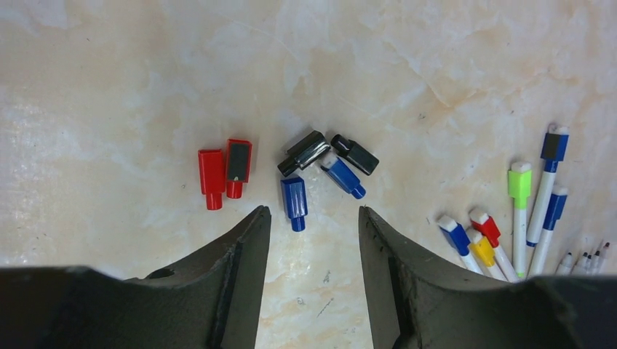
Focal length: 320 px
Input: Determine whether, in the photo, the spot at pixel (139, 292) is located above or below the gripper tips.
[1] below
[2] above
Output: [1] below
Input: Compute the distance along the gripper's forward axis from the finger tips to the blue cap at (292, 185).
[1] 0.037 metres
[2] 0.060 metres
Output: [1] 0.037 metres
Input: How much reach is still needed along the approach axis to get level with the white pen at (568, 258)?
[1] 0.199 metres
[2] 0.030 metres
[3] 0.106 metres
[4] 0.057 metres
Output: [4] 0.057 metres
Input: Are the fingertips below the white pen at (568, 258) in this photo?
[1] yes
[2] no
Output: [2] no
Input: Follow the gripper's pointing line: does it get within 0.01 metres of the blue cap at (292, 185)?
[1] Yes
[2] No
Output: [2] No
